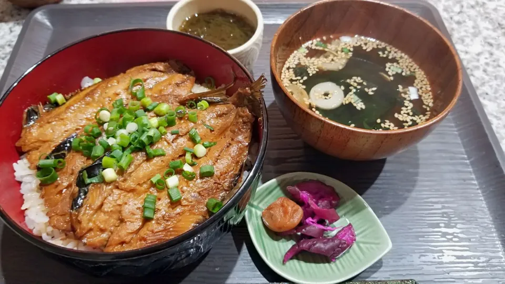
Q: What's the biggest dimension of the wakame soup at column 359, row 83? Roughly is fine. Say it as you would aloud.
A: ten centimetres
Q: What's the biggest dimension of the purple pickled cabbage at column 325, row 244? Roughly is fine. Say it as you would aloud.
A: four centimetres
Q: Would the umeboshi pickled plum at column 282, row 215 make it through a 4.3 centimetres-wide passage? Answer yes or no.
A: yes
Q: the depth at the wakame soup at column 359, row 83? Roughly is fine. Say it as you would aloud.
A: thirty-three centimetres
